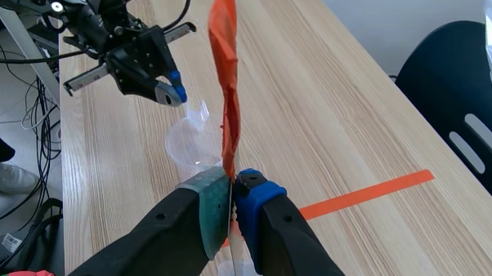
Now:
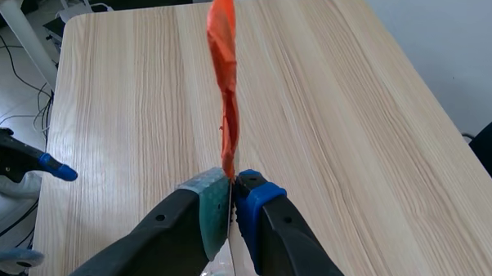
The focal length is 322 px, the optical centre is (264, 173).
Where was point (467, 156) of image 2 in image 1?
[385, 81]
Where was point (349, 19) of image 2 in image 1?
out of view
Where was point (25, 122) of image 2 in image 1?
[11, 127]
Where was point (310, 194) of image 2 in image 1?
[268, 115]
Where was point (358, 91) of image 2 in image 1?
[301, 46]
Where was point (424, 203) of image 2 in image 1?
[353, 113]
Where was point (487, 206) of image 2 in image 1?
[399, 111]
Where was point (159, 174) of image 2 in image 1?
[153, 112]
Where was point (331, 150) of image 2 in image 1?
[282, 86]
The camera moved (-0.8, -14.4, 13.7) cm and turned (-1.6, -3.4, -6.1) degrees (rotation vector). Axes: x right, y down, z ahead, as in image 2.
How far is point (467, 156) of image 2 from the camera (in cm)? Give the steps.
In image 1: (385, 81)
Lens distortion: small
Without the rotation = (385, 81) rotated by (1.6, 3.4, 6.1) degrees = (418, 84)
Shift in y = 84 - 156 = -72 px
Pixels from centre = 84 - 173 = -89 px
Depth = (focal length × move down - pixels from centre × move ahead) / shift = (322 × (-14.4) - (-89) × 13.7) / (-72) = (-4636.8 - (-1219.3)) / (-72) = -3417.5 / (-72) = 47.5 cm
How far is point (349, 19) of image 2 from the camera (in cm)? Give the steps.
In image 1: out of view, so can't triangulate
Depth ≈ 64.1 cm
